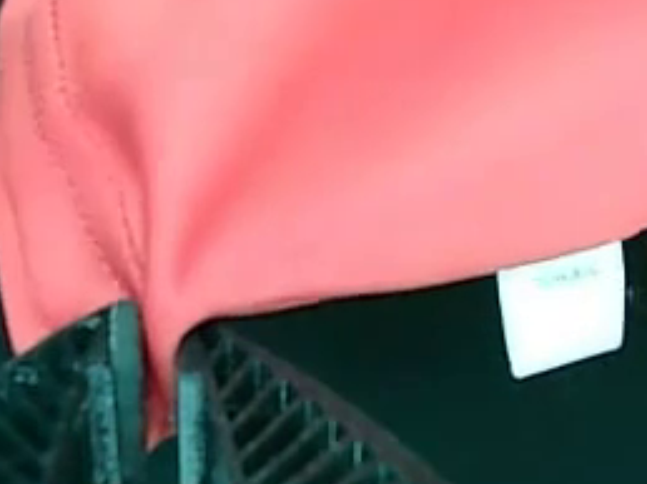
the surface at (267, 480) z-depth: 4.2 in
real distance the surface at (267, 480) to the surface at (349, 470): 0.3 in
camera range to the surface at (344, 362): 9.5 in
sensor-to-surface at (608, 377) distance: 9.7 in
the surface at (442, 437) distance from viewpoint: 9.9 in
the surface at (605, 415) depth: 9.9 in
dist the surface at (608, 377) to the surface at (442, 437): 1.5 in
